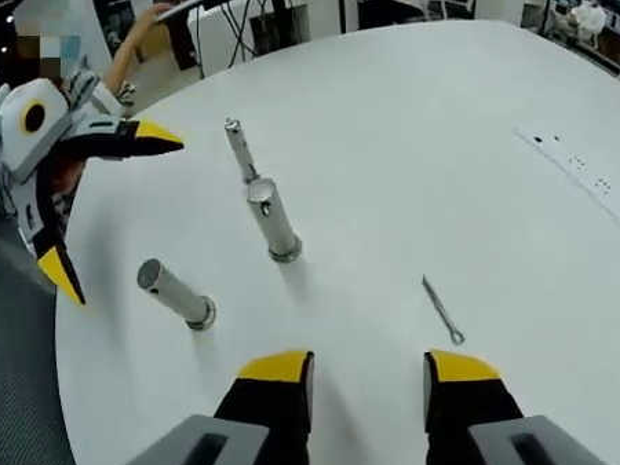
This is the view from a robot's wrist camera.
Of point (579, 369) and point (445, 157), which sits deeper in the scene?
Answer:
Point (445, 157)
depth of point (241, 87)
[centimeters]
Answer:
About 42.3cm
Determine whether point (491, 141) is located at a distance greater than 55cm from the camera.
Answer:
No
Is point (137, 334) less than 10cm from the camera?
Answer:
No
Would you say point (484, 249) lies more than 40cm from where the camera is?
Answer:
No
